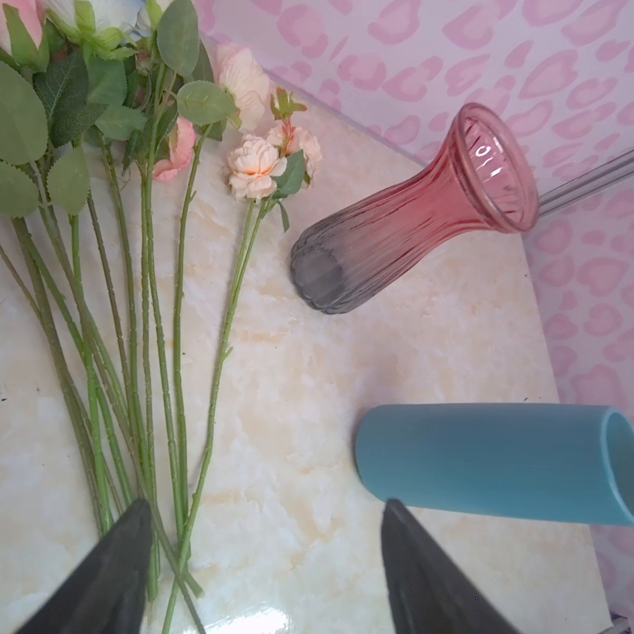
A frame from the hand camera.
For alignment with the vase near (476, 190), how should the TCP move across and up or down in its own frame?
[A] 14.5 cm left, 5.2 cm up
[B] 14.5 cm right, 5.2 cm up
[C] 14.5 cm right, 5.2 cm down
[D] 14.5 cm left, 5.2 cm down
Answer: B
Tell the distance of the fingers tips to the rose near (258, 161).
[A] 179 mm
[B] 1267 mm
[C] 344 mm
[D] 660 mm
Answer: C
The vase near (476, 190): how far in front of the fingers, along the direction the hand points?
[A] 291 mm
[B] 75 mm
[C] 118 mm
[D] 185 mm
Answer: D
